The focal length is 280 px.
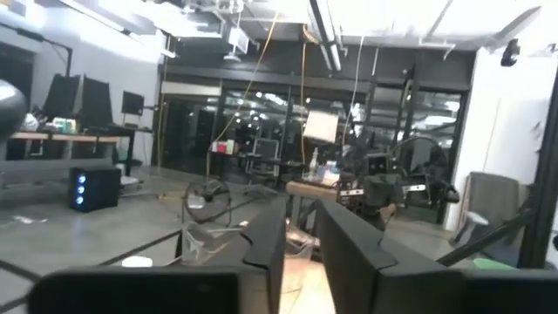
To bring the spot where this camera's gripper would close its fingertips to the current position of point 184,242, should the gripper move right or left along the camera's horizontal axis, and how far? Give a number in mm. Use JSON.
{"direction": "left", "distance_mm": 206}

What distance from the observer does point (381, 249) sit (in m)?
0.067

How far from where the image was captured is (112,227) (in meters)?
2.847

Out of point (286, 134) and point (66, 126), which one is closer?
point (66, 126)

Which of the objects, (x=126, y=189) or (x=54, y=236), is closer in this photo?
(x=54, y=236)

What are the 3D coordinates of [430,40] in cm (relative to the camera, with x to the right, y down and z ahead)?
(206.6, -164.7, 386.4)

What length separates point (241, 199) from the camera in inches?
179.72

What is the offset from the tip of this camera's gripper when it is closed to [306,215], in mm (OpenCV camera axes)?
(237, 515, 2621)

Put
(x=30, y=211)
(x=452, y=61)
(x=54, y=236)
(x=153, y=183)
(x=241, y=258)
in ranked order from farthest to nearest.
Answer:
(x=153, y=183)
(x=452, y=61)
(x=30, y=211)
(x=54, y=236)
(x=241, y=258)

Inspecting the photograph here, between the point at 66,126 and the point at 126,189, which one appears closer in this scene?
the point at 66,126

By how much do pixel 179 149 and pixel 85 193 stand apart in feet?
7.381

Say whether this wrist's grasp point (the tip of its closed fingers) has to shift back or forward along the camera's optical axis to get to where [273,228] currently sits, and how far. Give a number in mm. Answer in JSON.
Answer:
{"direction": "back", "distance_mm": 33}

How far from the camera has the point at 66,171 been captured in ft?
10.028

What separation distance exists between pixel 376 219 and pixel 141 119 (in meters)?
4.547

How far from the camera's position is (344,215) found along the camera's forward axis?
88 mm

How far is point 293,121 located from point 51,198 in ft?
11.186

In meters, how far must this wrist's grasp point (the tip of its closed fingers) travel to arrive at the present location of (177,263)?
0.559

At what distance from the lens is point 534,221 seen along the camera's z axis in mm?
586

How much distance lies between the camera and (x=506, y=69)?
11.576 feet

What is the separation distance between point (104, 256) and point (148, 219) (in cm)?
96.4

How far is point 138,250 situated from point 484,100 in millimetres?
4310

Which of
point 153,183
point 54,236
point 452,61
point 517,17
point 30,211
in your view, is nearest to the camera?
point 54,236

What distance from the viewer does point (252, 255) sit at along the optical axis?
0.062 metres

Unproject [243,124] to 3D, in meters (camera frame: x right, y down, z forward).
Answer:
(-0.646, -0.615, 4.912)

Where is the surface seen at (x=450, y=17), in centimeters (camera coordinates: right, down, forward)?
(207.9, -173.9, 342.1)

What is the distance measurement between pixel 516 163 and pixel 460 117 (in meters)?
0.861

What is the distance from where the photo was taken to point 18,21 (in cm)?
341.5
